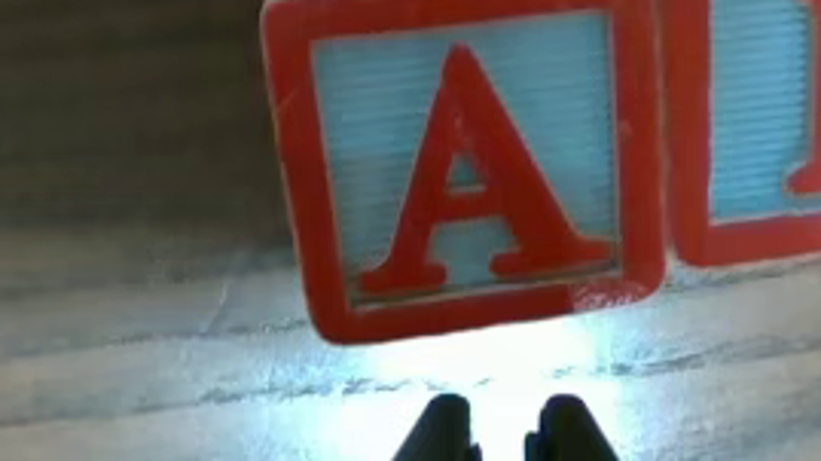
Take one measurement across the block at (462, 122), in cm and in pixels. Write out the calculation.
Physical size ~ 2.9 cm
Endpoints: (279, 146), (654, 97)
Size in pixels = sqrt((654 - 279)**2 + (146 - 97)**2) = 378 px
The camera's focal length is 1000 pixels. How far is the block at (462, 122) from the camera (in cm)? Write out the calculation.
Depth = focal length * physical size / size in pixels = 1000 * 2.9 / 378 = 7.7 cm
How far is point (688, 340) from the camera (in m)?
0.121
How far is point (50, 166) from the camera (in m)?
0.104
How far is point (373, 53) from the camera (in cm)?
7.4
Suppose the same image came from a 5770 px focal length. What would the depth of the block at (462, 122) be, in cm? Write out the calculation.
Depth = focal length * physical size / size in pixels = 5770 * 2.9 / 378 = 44.3 cm
